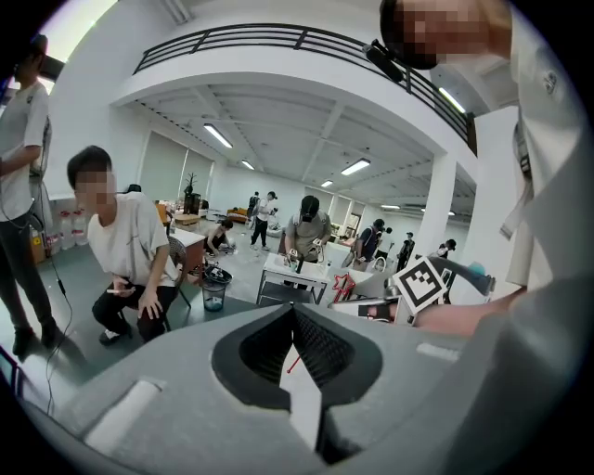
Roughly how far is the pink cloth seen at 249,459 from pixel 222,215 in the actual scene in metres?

I can't answer that: there isn't a pink cloth in the photo.

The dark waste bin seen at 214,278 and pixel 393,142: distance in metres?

Looks like 3.63 m.

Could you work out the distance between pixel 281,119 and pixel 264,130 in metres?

I get 0.71 m.

